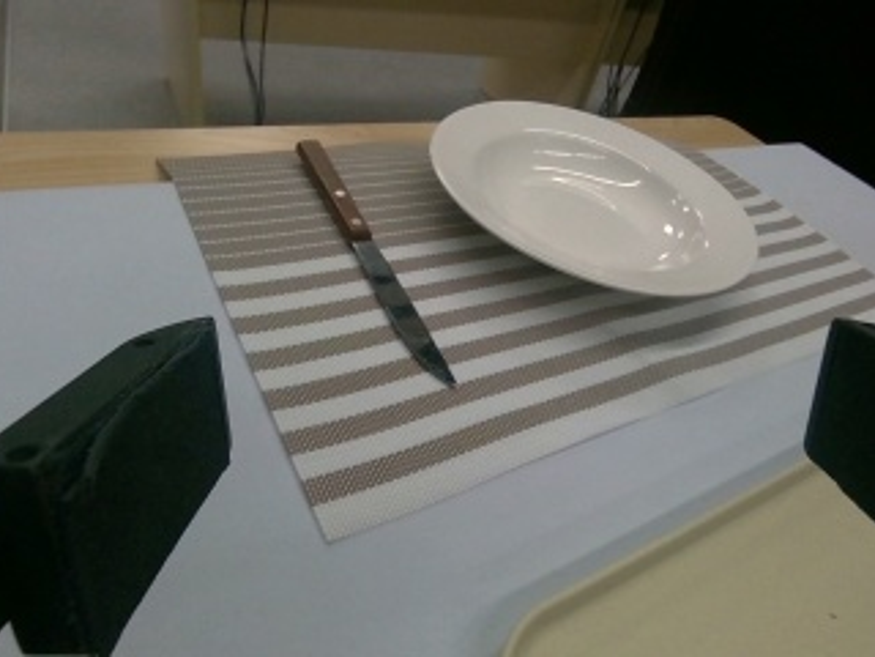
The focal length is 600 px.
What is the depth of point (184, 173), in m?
0.350
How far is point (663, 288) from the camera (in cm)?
31.1
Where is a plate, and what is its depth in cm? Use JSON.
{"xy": [597, 198], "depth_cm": 42.0}
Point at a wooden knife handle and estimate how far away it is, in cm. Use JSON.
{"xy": [332, 184], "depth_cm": 35.3}
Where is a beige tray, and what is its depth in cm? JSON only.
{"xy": [780, 581], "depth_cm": 23.3}
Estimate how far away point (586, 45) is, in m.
1.761
